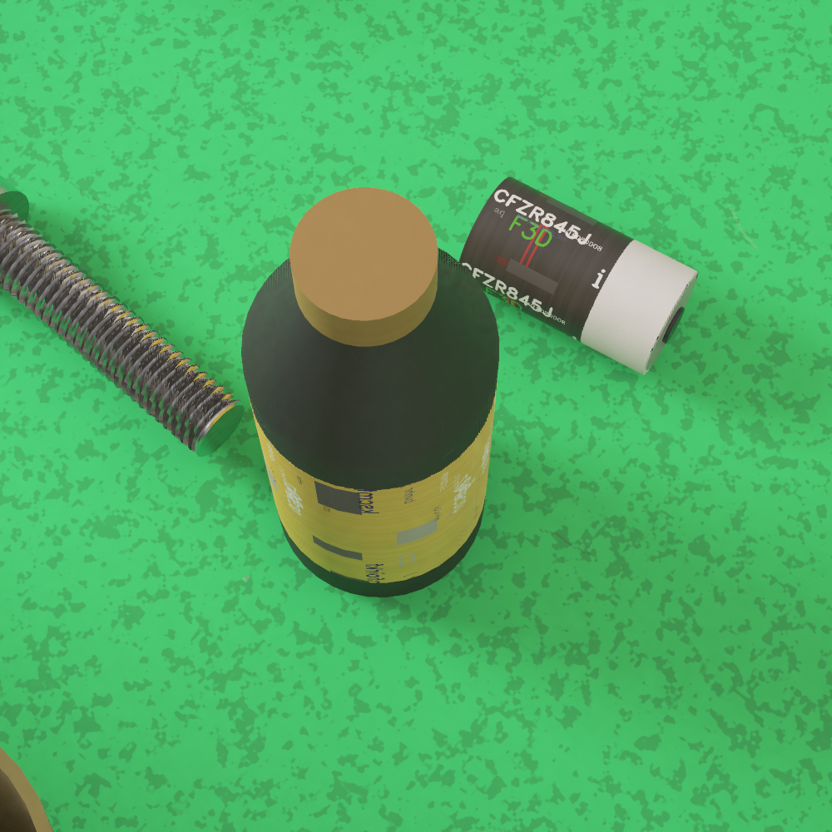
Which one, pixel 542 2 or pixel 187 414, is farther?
pixel 542 2

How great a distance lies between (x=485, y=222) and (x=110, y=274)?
115mm

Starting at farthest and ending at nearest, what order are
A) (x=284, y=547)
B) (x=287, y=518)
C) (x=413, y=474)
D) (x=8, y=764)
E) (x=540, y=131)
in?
1. (x=540, y=131)
2. (x=284, y=547)
3. (x=287, y=518)
4. (x=413, y=474)
5. (x=8, y=764)

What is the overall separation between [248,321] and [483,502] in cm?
11.0

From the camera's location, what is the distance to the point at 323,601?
492 millimetres

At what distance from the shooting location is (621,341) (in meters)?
0.494

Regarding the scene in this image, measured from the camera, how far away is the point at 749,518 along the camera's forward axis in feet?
1.640

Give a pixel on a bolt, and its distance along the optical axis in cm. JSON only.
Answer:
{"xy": [111, 334], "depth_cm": 49.6}

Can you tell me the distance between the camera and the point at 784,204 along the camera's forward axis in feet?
1.758

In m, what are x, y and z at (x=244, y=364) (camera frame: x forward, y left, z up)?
(0.400, 0.039, 0.012)

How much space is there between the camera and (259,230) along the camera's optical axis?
0.533 meters

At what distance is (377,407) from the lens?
380mm

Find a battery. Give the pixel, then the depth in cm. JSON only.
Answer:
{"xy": [577, 274], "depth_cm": 49.3}

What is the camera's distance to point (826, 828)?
0.469 m

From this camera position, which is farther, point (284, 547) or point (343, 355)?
point (284, 547)

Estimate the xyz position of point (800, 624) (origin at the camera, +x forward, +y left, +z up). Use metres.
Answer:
(0.489, -0.106, -0.057)

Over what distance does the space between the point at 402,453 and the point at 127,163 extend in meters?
0.194

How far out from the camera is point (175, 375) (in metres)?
0.492

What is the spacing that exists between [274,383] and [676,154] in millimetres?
203
